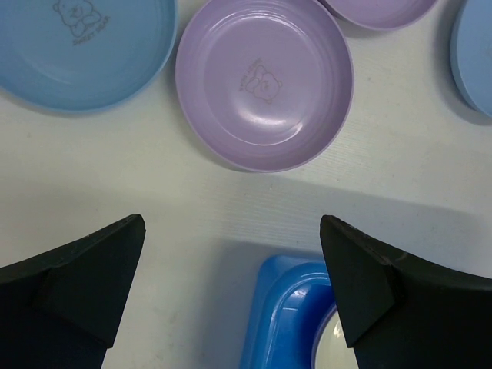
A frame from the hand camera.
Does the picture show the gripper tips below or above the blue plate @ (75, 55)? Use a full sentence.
In the picture, the gripper tips are below the blue plate @ (75, 55).
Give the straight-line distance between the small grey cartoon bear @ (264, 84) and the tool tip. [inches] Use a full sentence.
Measured from the fingertips, the small grey cartoon bear @ (264, 84) is 9.3 in away.
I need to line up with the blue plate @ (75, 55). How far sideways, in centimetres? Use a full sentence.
The lateral shift required before the jaws line up with the blue plate @ (75, 55) is 16.6 cm to the left.
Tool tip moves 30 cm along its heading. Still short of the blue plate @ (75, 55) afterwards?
nope
